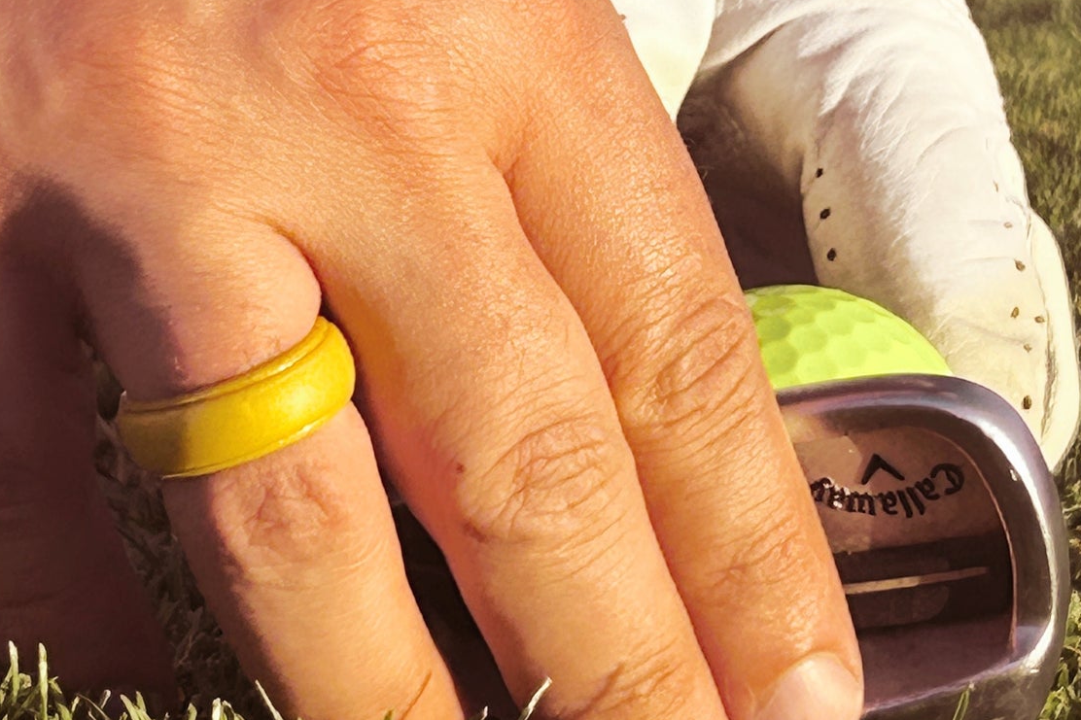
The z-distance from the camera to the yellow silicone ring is 24.3 cm.
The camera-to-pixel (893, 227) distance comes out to 32.1 cm.
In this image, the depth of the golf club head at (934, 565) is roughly 27.3 cm.
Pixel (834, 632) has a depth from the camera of 25.8 cm.
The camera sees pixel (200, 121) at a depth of 24.5 cm.
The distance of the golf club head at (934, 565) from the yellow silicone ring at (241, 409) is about 8.2 cm.
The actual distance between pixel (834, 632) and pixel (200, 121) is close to 8.5 cm.
